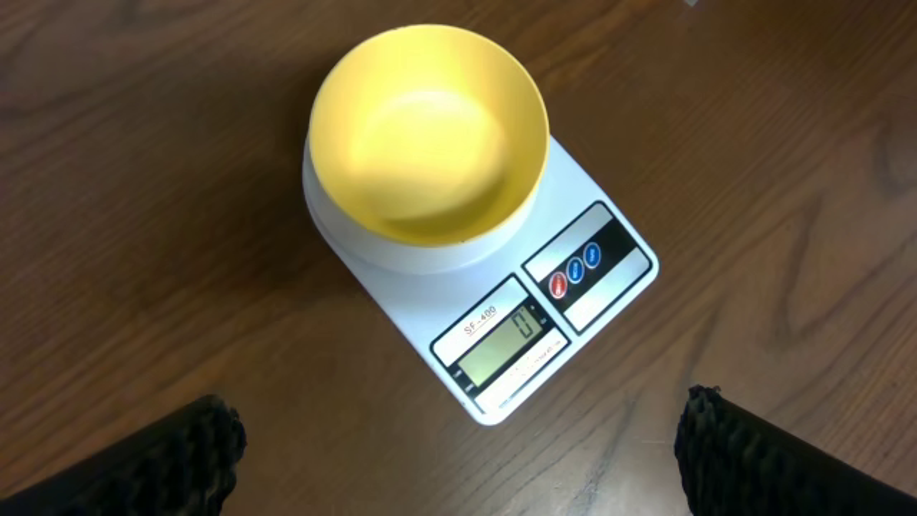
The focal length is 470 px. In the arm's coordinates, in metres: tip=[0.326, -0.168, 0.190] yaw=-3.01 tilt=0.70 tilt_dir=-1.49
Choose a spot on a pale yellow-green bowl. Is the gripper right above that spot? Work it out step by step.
Pale yellow-green bowl: pixel (427, 126)
Spot straight below the gripper: (446, 392)
Error right in the image ~ -0.015 m
Error up in the image ~ 0.153 m
Image right, in the arm's axes = (cos(yaw), sin(yaw)) = (cos(-3.01), sin(-3.01)) = (-0.991, -0.131)
Image up, in the arm's axes = (-sin(yaw), cos(yaw)) = (0.131, -0.991)
Move = error right * image right + error up * image up = -0.015 * (-0.991, -0.131) + 0.153 * (0.131, -0.991) = (0.035, -0.150) m
Target = tip + move = (0.326, -0.168) + (0.035, -0.150) = (0.361, -0.318) m
Distance to move = sqrt(0.035**2 + (-0.150)**2) = 0.154 m
Lined up (within 0.02 m)? 0.154 >= 0.02, so no
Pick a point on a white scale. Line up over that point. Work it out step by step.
White scale: pixel (543, 318)
Spot straight below the gripper: (446, 392)
Error right in the image ~ 0.057 m
Error up in the image ~ 0.044 m
Image right, in the arm's axes = (cos(yaw), sin(yaw)) = (cos(-3.01), sin(-3.01)) = (-0.991, -0.131)
Image up, in the arm's axes = (-sin(yaw), cos(yaw)) = (0.131, -0.991)
Move = error right * image right + error up * image up = 0.057 * (-0.991, -0.131) + 0.044 * (0.131, -0.991) = (-0.051, -0.051) m
Target = tip + move = (0.326, -0.168) + (-0.051, -0.051) = (0.275, -0.219) m
Distance to move = sqrt((-0.051)**2 + (-0.051)**2) = 0.072 m
Lined up before moving (within 0.02 m)? 0.072 >= 0.02, so no
